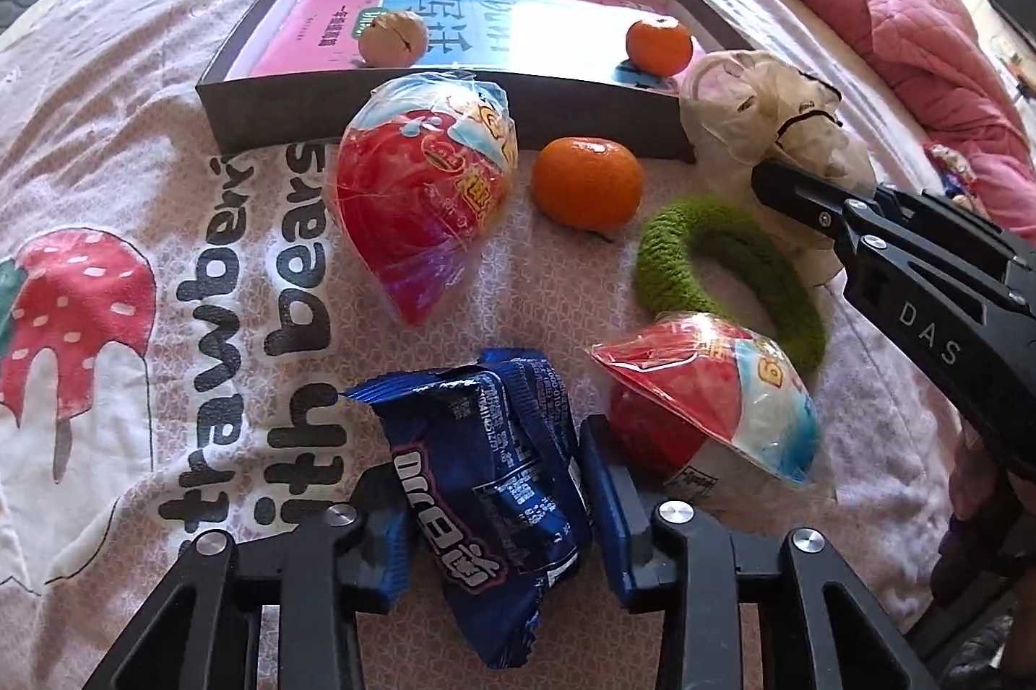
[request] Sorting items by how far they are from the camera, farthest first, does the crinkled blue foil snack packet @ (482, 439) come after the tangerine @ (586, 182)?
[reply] yes
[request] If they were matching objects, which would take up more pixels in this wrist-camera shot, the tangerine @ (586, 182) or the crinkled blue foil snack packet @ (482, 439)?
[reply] the crinkled blue foil snack packet
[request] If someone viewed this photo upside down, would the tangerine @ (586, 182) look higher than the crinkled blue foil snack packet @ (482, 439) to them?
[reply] no
